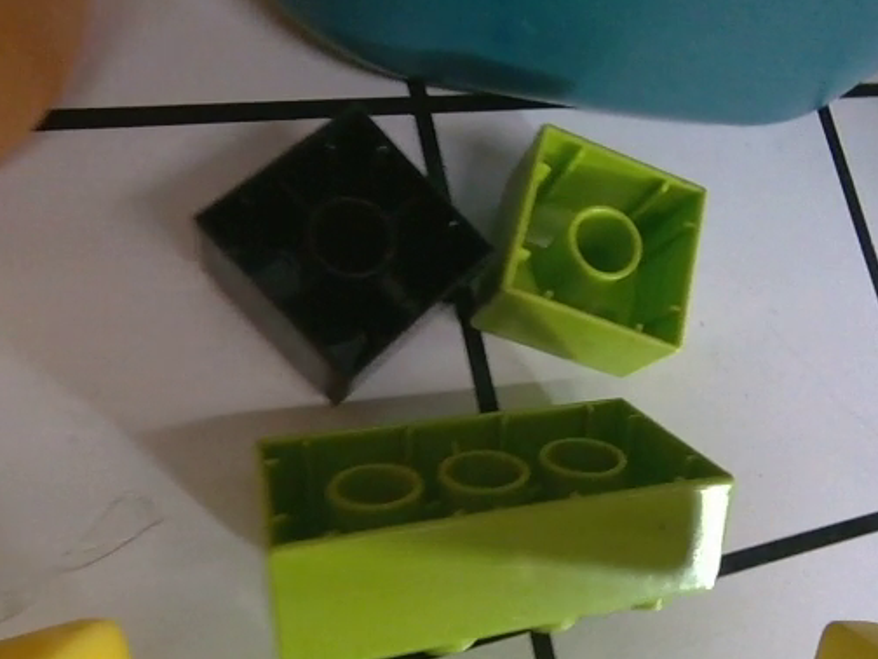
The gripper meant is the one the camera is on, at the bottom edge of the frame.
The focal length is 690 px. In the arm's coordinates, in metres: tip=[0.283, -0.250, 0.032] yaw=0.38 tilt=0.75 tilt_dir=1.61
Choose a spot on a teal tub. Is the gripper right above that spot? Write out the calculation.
Teal tub: at (638, 44)
Going straight down, the gripper lands at: (470, 656)
Gap right in the image: about 0.027 m
Gap up in the image: about 0.097 m
Image right, in the arm's axes = (cos(yaw), sin(yaw)) = (cos(0.38), sin(0.38)) = (0.929, 0.371)
Image up, in the arm's axes = (-sin(yaw), cos(yaw)) = (-0.371, 0.929)
Move = gap right * image right + gap up * image up = 0.027 * (0.929, 0.371) + 0.097 * (-0.371, 0.929) = (-0.011, 0.100) m
Target = tip + move = (0.283, -0.250) + (-0.011, 0.100) = (0.272, -0.150) m
Length of the move = sqrt((-0.011)^2 + 0.100^2) = 0.101 m
Lined up (within 0.02 m)? 0.101 >= 0.02, so no
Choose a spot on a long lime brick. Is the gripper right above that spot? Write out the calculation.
Long lime brick: at (490, 532)
Going straight down, the gripper lands at: (470, 656)
Gap right in the image: about -0.001 m
Gap up in the image: about 0.017 m
Image right, in the arm's axes = (cos(yaw), sin(yaw)) = (cos(0.38), sin(0.38)) = (0.929, 0.371)
Image up, in the arm's axes = (-sin(yaw), cos(yaw)) = (-0.371, 0.929)
Move = gap right * image right + gap up * image up = -0.001 * (0.929, 0.371) + 0.017 * (-0.371, 0.929) = (-0.007, 0.015) m
Target = tip + move = (0.283, -0.250) + (-0.007, 0.015) = (0.276, -0.235) m
Length of the move = sqrt((-0.007)^2 + 0.015^2) = 0.017 m
Lined up (within 0.02 m)? 0.017 < 0.02, so yes
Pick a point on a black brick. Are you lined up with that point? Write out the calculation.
Black brick: at (342, 253)
Going straight down, the gripper lands at: (470, 656)
Gap right in the image: about -0.019 m
Gap up in the image: about 0.057 m
Image right, in the arm's axes = (cos(yaw), sin(yaw)) = (cos(0.38), sin(0.38)) = (0.929, 0.371)
Image up, in the arm's axes = (-sin(yaw), cos(yaw)) = (-0.371, 0.929)
Move = gap right * image right + gap up * image up = -0.019 * (0.929, 0.371) + 0.057 * (-0.371, 0.929) = (-0.039, 0.046) m
Target = tip + move = (0.283, -0.250) + (-0.039, 0.046) = (0.244, -0.204) m
Length of the move = sqrt((-0.039)^2 + 0.046^2) = 0.060 m
Lined up (within 0.02 m)? 0.060 >= 0.02, so no
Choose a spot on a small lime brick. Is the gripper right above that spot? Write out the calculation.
Small lime brick: at (598, 262)
Going straight down, the gripper lands at: (470, 656)
Gap right in the image: about 0.026 m
Gap up in the image: about 0.065 m
Image right, in the arm's axes = (cos(yaw), sin(yaw)) = (cos(0.38), sin(0.38)) = (0.929, 0.371)
Image up, in the arm's axes = (-sin(yaw), cos(yaw)) = (-0.371, 0.929)
Move = gap right * image right + gap up * image up = 0.026 * (0.929, 0.371) + 0.065 * (-0.371, 0.929) = (0.000, 0.070) m
Target = tip + move = (0.283, -0.250) + (0.000, 0.070) = (0.283, -0.180) m
Length of the move = sqrt(0.000^2 + 0.070^2) = 0.070 m
Lined up (within 0.02 m)? 0.070 >= 0.02, so no
